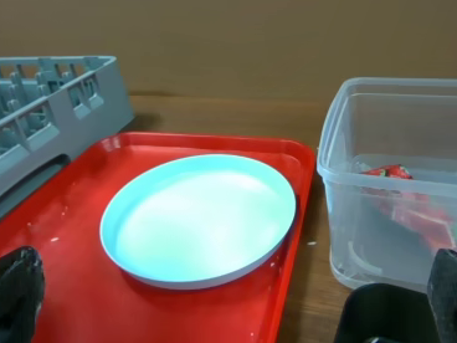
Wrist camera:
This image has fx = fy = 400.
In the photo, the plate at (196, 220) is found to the left of the gripper.
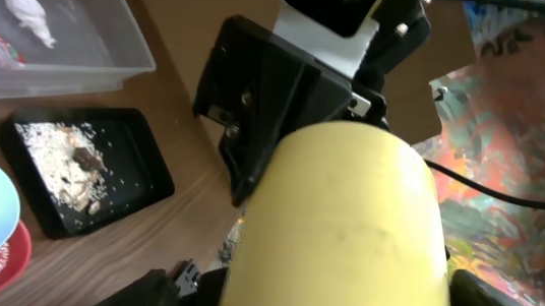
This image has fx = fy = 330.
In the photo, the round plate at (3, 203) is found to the left of the gripper.
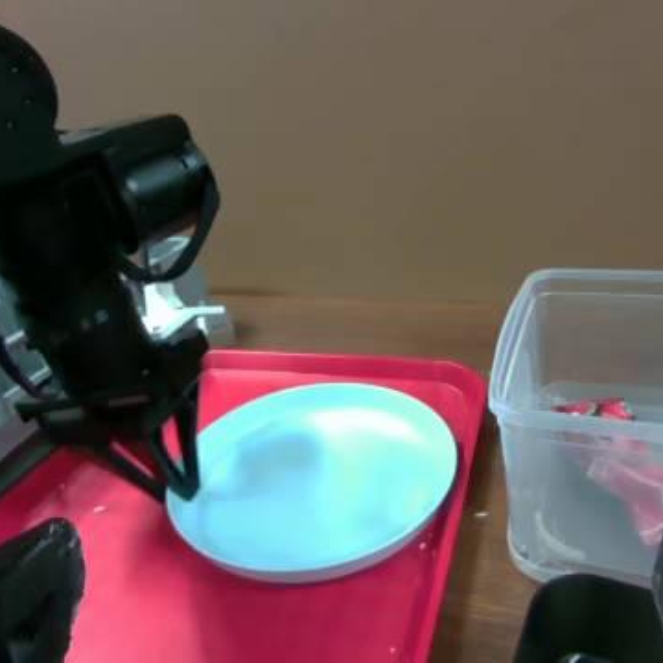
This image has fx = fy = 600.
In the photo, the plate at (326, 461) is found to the left of the gripper.
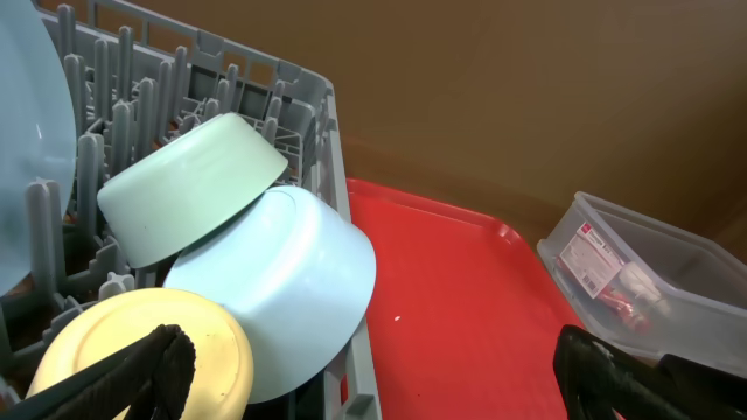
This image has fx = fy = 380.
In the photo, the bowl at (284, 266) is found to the left of the gripper.
